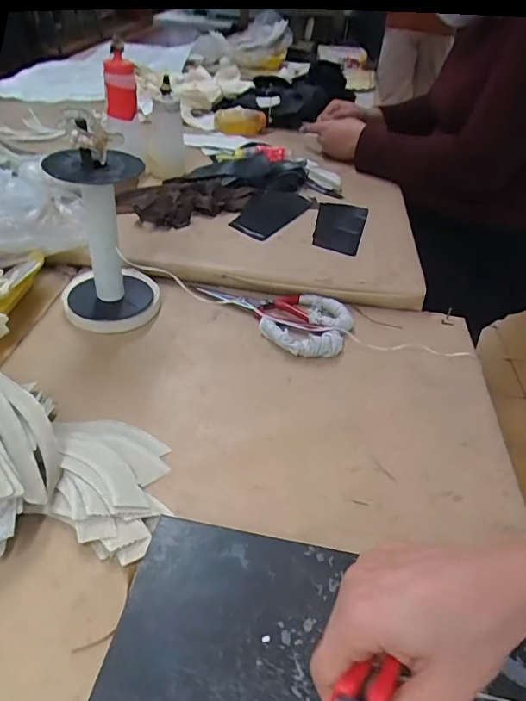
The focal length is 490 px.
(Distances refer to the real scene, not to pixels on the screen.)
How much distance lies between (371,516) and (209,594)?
0.150 meters

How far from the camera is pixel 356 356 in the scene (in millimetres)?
569

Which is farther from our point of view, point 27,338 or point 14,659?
point 27,338

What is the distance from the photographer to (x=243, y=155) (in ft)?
2.900

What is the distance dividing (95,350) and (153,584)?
0.278 metres

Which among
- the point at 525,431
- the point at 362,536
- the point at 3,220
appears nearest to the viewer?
the point at 362,536

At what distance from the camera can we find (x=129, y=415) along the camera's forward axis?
473mm

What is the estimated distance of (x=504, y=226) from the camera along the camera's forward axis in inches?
40.30

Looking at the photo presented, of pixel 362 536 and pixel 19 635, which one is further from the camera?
pixel 362 536

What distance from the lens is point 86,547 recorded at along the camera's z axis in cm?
37.3

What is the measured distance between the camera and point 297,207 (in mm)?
811

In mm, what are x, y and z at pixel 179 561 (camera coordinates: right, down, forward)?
(-60, 152, 349)

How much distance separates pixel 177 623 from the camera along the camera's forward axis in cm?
31.9

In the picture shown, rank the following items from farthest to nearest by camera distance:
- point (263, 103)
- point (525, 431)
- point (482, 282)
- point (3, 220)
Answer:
point (525, 431)
point (263, 103)
point (482, 282)
point (3, 220)

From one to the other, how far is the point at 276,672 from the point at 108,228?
1.450 ft

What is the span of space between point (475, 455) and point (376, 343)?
0.577 ft

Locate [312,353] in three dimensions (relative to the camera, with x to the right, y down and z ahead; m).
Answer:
(0.056, 0.003, 0.553)

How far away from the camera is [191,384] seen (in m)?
0.516

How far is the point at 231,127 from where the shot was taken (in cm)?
106.4

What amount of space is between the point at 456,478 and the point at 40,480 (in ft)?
1.166

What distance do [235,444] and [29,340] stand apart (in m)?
0.278

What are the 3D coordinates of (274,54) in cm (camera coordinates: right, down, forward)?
(3.9, -99.3, 163.1)
